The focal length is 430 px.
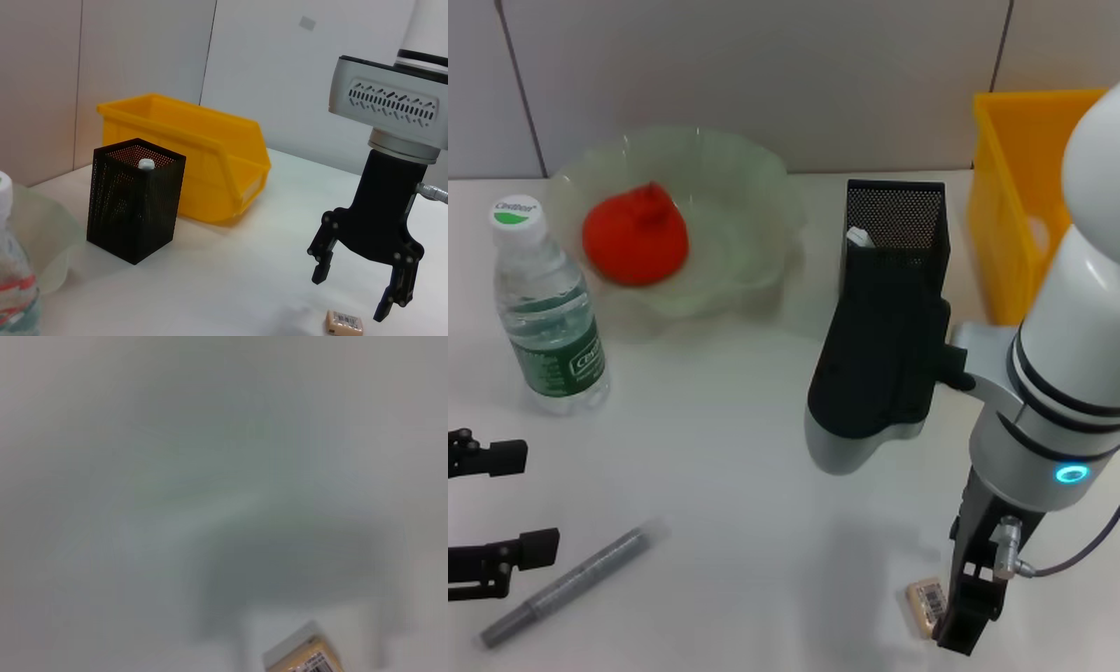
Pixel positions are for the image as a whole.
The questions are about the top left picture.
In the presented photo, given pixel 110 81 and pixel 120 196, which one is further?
pixel 110 81

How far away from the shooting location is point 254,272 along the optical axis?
48.2cm

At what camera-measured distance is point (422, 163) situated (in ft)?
1.04

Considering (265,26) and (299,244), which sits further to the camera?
(265,26)

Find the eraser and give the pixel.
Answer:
(344,323)

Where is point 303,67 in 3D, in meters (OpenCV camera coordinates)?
(0.174, -0.213, 0.889)

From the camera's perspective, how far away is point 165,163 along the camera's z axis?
487mm

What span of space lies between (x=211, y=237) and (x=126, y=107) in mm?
224

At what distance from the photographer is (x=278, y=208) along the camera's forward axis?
0.65m

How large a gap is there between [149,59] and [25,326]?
588 mm

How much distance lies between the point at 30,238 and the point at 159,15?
45.5cm

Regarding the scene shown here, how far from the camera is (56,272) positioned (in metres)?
0.35

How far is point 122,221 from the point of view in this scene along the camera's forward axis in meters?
0.45

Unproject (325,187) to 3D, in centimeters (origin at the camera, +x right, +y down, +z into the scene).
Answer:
(19.2, 3.1, 77.0)

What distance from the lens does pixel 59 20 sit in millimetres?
533

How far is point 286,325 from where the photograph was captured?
410 mm

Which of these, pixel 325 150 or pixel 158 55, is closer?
pixel 158 55

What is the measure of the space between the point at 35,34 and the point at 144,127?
0.16 m
